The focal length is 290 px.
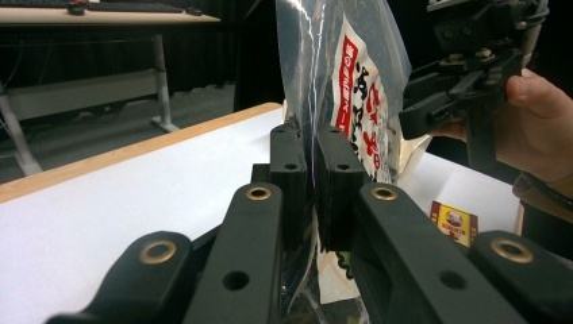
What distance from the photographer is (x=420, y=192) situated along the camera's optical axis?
0.475 metres

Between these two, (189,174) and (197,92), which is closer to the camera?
(189,174)

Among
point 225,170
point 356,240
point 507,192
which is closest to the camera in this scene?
point 356,240

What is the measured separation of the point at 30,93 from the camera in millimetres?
1395

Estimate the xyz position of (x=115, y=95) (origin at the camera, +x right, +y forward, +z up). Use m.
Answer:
(-0.992, 1.693, 0.391)

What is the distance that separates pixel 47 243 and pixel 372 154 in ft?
1.148

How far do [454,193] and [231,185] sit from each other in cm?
36.3

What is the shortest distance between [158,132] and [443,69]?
192.2 cm

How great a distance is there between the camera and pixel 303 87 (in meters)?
0.111

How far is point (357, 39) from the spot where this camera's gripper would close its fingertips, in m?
0.062

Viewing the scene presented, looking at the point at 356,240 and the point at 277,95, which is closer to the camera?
the point at 356,240

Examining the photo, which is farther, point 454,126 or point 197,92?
point 197,92

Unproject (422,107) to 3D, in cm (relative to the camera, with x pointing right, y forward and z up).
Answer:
(9.7, 21.0, 4.0)

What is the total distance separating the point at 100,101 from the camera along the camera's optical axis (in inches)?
65.02

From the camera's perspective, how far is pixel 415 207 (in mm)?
71

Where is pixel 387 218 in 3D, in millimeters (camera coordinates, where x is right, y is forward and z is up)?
(23, 67, -13)

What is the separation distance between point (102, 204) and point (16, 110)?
1488 mm

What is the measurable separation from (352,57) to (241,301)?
0.113 m

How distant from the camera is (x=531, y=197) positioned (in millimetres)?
304

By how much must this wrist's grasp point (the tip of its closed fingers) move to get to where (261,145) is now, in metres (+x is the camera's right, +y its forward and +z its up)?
(-0.051, 0.444, 0.028)

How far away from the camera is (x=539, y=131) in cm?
25.1

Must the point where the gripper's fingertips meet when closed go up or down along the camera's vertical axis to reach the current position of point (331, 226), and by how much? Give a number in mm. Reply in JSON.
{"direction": "down", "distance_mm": 24}

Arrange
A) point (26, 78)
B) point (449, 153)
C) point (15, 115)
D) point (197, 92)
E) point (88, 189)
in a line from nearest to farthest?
point (88, 189)
point (449, 153)
point (15, 115)
point (26, 78)
point (197, 92)

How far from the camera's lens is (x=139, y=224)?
1.137 ft

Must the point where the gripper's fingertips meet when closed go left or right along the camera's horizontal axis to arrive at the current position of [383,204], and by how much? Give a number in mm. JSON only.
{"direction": "right", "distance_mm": 19}

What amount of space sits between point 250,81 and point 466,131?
1.481 metres

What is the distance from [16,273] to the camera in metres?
0.277
